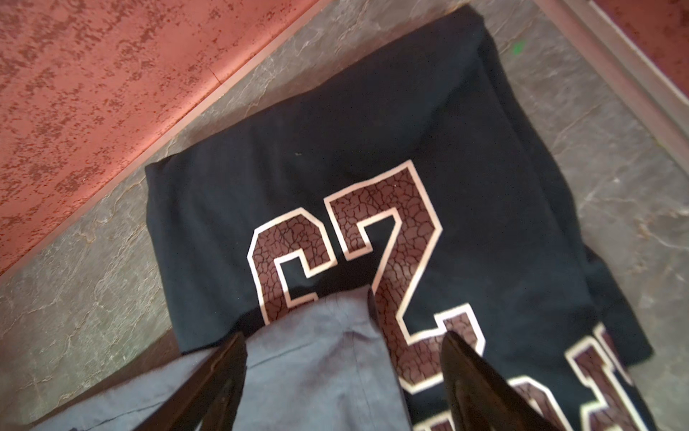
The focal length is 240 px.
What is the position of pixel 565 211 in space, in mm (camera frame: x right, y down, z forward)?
(111, -1, 119)

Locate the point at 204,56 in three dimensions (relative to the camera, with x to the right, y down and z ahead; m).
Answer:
(-0.121, -0.129, 0.214)

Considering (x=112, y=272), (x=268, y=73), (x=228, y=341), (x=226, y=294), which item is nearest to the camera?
(x=228, y=341)

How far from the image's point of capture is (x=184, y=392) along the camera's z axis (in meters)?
0.07

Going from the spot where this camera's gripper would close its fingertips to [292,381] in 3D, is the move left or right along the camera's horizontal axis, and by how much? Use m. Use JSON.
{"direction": "left", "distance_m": 0.029}

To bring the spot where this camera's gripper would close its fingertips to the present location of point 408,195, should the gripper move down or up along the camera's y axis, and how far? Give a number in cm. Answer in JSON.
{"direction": "up", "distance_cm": 6.0}

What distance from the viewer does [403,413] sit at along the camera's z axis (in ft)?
0.39

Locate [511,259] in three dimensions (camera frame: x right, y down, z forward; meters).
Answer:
(0.088, 0.022, 0.124)

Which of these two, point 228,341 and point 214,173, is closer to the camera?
point 228,341

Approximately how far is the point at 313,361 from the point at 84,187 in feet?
1.04

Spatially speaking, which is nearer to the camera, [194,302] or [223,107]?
[194,302]

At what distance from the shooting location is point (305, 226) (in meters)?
0.15

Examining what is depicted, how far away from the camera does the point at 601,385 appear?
0.11 m

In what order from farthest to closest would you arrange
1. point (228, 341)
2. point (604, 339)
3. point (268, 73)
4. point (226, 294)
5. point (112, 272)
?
point (112, 272) > point (268, 73) > point (226, 294) > point (604, 339) > point (228, 341)

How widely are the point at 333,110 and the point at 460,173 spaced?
0.08m

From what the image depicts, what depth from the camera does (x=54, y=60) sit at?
0.17m

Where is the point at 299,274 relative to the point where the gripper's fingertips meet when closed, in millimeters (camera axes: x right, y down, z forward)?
(-26, -15, 56)

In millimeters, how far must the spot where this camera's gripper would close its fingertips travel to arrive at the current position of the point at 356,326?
32

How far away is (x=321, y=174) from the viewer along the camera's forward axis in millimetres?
147

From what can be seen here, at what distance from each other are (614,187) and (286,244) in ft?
0.63

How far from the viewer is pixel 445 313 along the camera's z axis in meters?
0.13

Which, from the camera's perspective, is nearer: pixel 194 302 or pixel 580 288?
pixel 580 288

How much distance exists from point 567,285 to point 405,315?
8.0 centimetres

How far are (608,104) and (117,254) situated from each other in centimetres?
41.2

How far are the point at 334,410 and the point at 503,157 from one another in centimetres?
15.6

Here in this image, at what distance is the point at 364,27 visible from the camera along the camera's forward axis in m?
0.19

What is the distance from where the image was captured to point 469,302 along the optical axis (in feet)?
0.42
